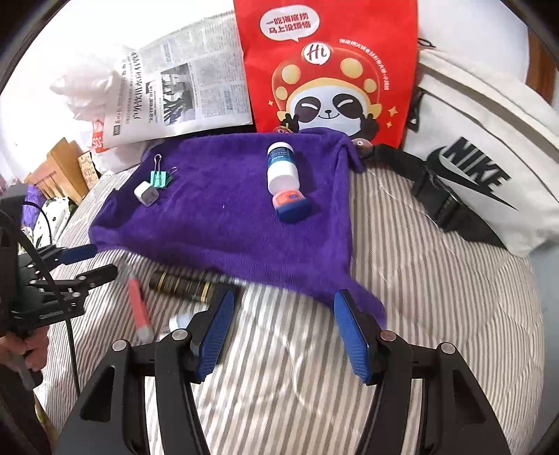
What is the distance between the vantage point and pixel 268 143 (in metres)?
0.29

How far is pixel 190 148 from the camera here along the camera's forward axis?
1.043 ft

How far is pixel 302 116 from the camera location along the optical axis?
266 mm

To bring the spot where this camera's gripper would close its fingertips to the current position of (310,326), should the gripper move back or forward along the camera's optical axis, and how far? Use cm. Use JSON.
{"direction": "forward", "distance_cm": 3.7}

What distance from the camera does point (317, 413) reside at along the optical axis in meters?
0.12

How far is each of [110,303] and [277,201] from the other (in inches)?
9.49

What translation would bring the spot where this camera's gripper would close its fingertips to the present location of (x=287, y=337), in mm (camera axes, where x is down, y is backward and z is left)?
(45, -34, -1)

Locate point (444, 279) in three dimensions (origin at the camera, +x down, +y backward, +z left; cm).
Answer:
(4.2, -17.3, -16.4)

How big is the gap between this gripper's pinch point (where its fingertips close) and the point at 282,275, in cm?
3.6

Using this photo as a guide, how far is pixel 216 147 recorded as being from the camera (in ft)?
1.02

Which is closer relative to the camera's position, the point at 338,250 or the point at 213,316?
the point at 213,316

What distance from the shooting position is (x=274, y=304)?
18.1 centimetres

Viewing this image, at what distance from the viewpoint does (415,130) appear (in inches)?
9.09

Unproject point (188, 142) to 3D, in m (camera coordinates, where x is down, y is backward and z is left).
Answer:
(-0.162, -0.316, 0.163)

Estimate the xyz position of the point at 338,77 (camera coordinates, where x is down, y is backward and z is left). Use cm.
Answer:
(-20.1, -21.1, -6.8)

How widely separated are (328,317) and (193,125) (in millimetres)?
336

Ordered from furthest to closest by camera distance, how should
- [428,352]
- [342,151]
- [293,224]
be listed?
[342,151] > [293,224] > [428,352]

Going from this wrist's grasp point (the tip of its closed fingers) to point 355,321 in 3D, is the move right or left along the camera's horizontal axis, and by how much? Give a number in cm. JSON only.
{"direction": "right", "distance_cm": 2.9}

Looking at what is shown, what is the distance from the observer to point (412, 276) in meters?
0.18

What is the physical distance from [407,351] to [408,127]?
297 millimetres

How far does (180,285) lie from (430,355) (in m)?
0.20

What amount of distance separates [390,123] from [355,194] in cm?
12.1

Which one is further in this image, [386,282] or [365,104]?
[365,104]

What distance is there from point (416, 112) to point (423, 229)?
0.532 ft

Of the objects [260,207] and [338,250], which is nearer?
[338,250]

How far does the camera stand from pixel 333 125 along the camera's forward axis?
267mm

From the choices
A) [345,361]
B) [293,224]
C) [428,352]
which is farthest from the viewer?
[293,224]
